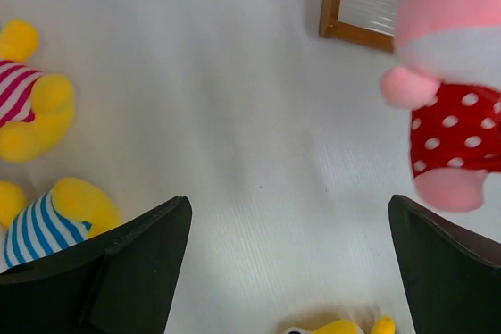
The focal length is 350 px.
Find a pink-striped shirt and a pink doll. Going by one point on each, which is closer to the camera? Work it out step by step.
Pink-striped shirt: pixel (16, 79), depth ≈ 31.1 cm
Pink doll: pixel (472, 35), depth ≈ 21.2 cm
Comparison: 21.2 < 31.1
Answer: pink doll
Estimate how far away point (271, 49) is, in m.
0.441
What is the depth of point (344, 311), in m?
0.456
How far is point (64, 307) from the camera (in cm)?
6.9
